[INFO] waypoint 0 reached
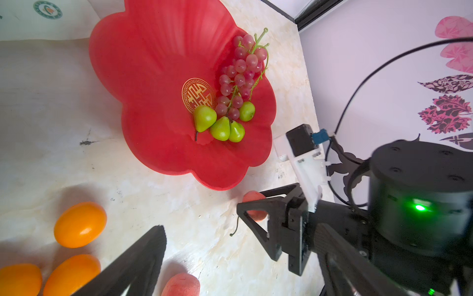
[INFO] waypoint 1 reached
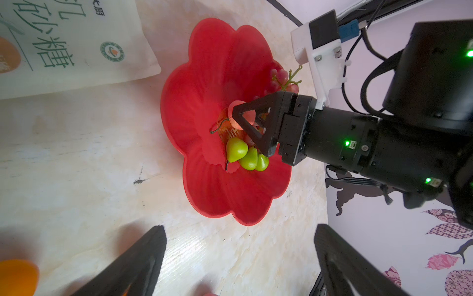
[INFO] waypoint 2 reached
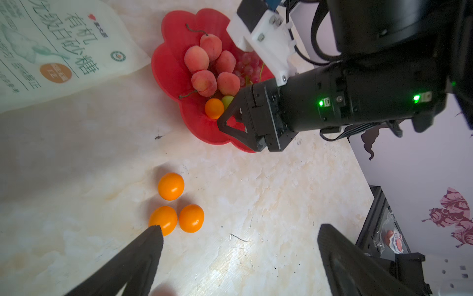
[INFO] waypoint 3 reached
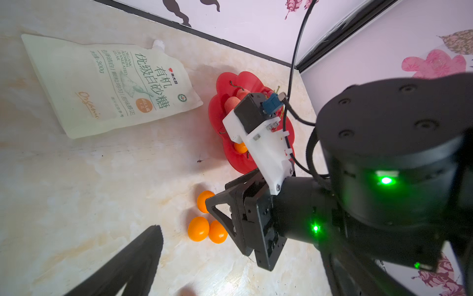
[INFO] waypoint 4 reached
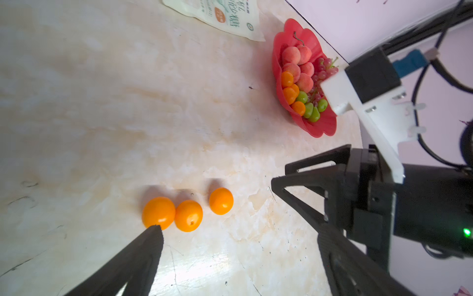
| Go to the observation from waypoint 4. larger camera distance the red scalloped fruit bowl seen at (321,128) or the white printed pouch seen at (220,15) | red scalloped fruit bowl |
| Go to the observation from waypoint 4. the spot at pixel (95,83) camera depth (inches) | 6.9 |
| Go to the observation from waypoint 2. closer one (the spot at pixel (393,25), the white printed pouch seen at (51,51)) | spot at pixel (393,25) |
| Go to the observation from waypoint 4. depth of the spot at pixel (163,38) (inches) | 9.0 |
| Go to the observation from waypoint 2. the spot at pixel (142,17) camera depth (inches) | 10.9 |
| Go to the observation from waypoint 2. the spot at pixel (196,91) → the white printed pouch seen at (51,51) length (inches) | 6.9 |
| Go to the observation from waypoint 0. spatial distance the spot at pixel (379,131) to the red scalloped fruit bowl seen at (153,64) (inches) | 23.8 |
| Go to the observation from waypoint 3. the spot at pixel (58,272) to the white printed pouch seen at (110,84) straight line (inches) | 8.6 |
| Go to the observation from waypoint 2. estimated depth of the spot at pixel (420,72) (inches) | 4.3 |
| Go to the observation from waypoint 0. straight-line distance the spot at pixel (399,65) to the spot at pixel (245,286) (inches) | 24.2 |
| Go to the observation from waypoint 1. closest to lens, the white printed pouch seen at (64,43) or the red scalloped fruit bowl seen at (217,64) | white printed pouch |
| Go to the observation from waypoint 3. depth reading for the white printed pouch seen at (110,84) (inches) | 9.6 |
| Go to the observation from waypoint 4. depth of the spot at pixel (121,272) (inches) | 2.7 |
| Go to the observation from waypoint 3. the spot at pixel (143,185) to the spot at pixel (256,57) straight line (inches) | 19.2 |
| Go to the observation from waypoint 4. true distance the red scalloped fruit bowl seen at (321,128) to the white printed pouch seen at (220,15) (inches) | 11.9 |
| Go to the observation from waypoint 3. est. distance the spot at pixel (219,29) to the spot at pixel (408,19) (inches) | 23.9 |
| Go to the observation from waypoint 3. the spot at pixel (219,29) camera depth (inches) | 18.5 |
